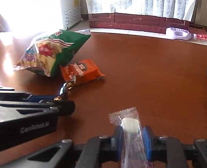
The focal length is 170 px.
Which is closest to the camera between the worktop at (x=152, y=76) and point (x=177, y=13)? the worktop at (x=152, y=76)
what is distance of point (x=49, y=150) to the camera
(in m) 0.077 m
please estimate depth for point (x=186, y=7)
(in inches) 57.9 in
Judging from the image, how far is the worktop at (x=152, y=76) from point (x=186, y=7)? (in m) 1.607 m
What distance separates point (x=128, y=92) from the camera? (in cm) 25.9 cm
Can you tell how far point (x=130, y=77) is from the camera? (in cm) 29.1 cm
